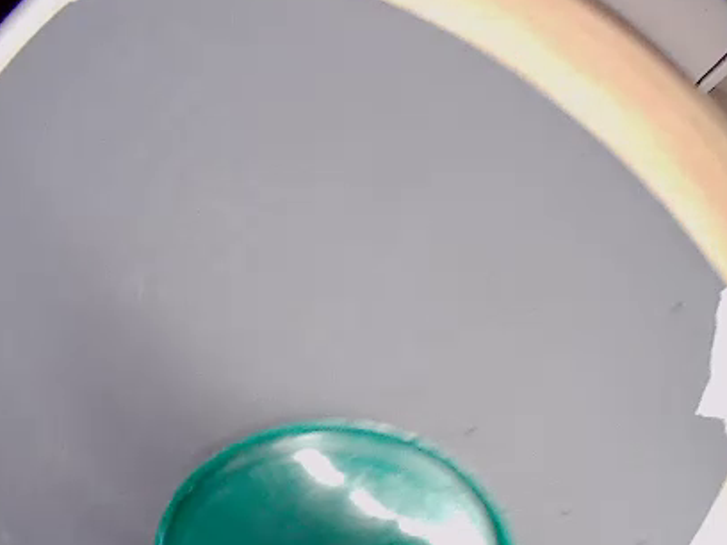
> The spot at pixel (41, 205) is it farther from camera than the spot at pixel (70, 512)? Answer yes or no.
yes
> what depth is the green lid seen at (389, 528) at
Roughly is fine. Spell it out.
ten centimetres
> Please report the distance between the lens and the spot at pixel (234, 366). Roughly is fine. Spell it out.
eleven centimetres
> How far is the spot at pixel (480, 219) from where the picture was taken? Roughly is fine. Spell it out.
twelve centimetres
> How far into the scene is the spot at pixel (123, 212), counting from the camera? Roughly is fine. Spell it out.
twelve centimetres
